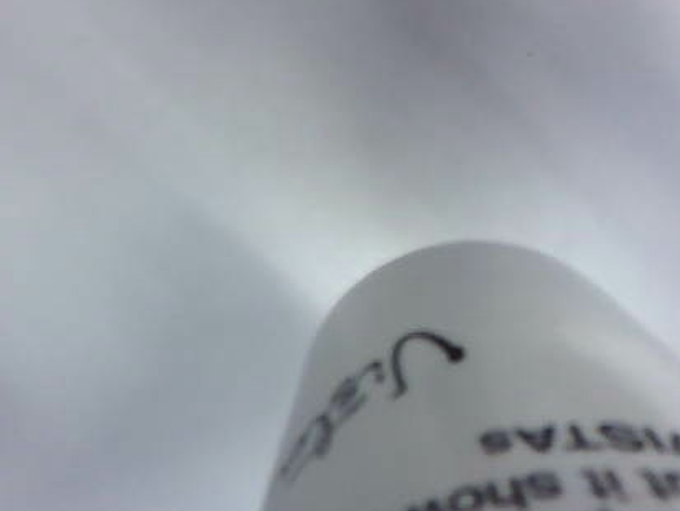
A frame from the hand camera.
Prompt: From where this photo was taken, how far away is the mug seen at [517, 470]?
[A] 0.313 meters
[B] 0.123 meters
[C] 0.196 meters
[D] 0.077 meters
Response: D

Prompt: How far apart are the mug seen at [517, 470] and the spot at pixel [494, 251] in real space, point to point?
[A] 0.171 meters
[B] 0.362 meters
Response: A

Prompt: Need depth of the spot at pixel [470, 472] from the camera.
[A] 0.078 meters
[B] 0.016 meters
[C] 0.036 meters
[D] 0.170 meters
Response: A

Prompt: From the camera's point of view, is the spot at pixel [198, 254] more than 0.5 meters away?
[A] Yes
[B] No
Response: B

Prompt: Compute the norm of the vector from the spot at pixel [392, 75] to the spot at pixel [178, 302].
[A] 0.050 meters
[B] 0.105 meters
[C] 0.464 meters
[D] 0.220 meters
Response: B

Prompt: Please compute the straight-line distance between the spot at pixel [285, 346] and the spot at pixel [470, 472].
[A] 0.313 meters
[B] 0.166 meters
Response: B

Prompt: What depth would a depth sensor at the camera report for the spot at pixel [494, 251]?
[A] 0.243 meters
[B] 0.428 meters
[C] 1.323 meters
[D] 0.752 meters
Response: A

Prompt: What's the depth of the spot at pixel [178, 302] in this frame?
[A] 0.235 meters
[B] 0.492 meters
[C] 0.162 meters
[D] 0.340 meters
Response: A

